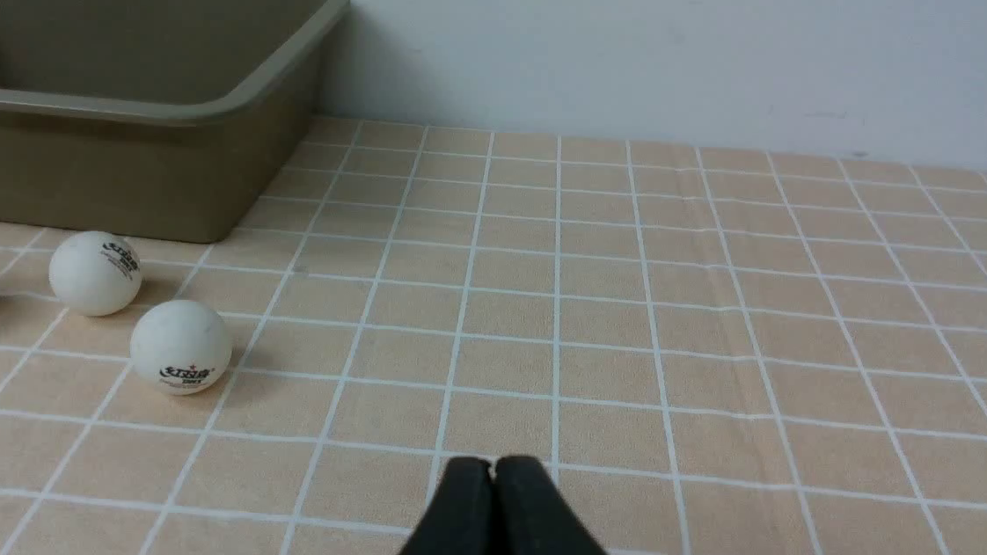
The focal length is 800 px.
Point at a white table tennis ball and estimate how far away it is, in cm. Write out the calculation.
Pixel: (95, 265)
Edges: (95, 231), (95, 315)
Apparent span = 315 − 231 = 84 px
Actual span ≈ 3.9 cm
Distance from the camera = focal length × actual span ÷ apparent span = 800 × 3.9 ÷ 84 = 37.1 cm
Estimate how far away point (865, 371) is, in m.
0.378
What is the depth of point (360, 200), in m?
0.496
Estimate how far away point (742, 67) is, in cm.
54.0
